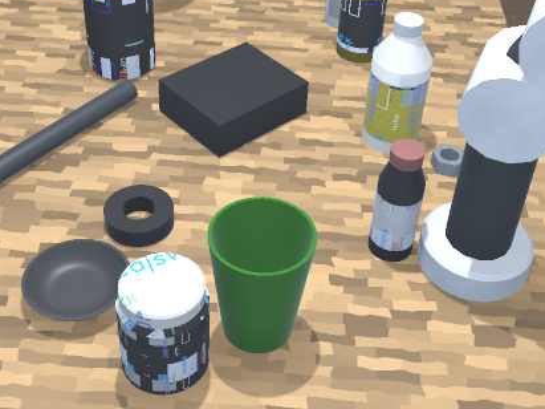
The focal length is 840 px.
In this photo, of the box located at column 232, row 97 and the point at column 287, row 19, the one closer to the camera is the box located at column 232, row 97.
The bottle located at column 363, row 3 and the box located at column 232, row 97 sit about twenty-two centimetres from each other.
The estimated depth of the bottle located at column 363, row 3 from the camera is ninety-nine centimetres.
The camera depth at the point at column 109, row 108 is ninety-three centimetres.
The additional distance from the camera to the point at column 215, row 92, beyond the point at column 474, row 229, is seventeen centimetres.
The straight-line distance between the point at column 474, row 229 and the point at column 227, row 17 is fifty-two centimetres.
The camera depth at the point at column 322, row 266 is seventy-nine centimetres.
